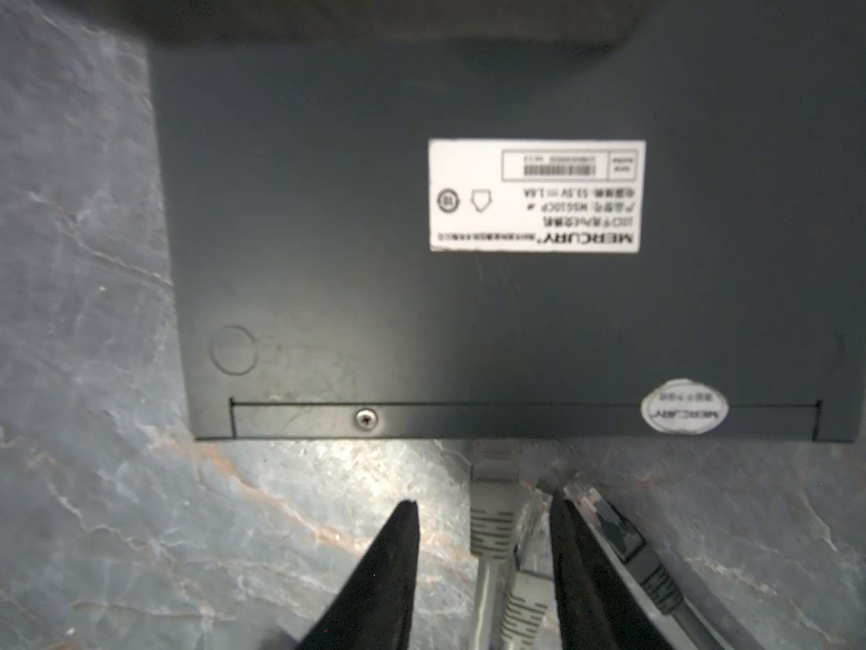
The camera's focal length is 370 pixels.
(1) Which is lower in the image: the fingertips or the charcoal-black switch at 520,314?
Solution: The fingertips.
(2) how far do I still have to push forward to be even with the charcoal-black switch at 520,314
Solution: 1.2 centimeters.
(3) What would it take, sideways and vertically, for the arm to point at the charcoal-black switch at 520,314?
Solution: 1.0 centimeters to the right / 5.0 centimeters up.
